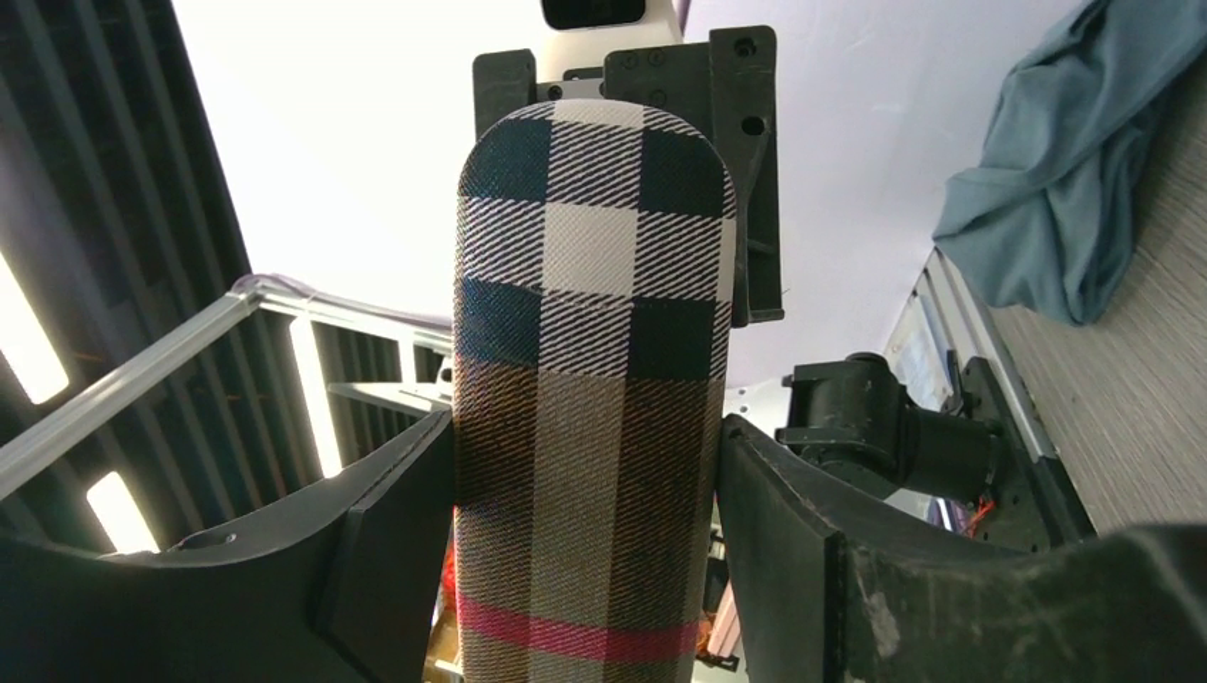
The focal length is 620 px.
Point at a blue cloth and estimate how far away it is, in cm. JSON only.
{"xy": [1036, 238], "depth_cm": 37.4}
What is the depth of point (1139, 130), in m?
0.348
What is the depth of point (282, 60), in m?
0.717
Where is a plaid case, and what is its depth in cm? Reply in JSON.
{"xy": [597, 188], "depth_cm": 11.2}
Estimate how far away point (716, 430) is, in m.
0.126
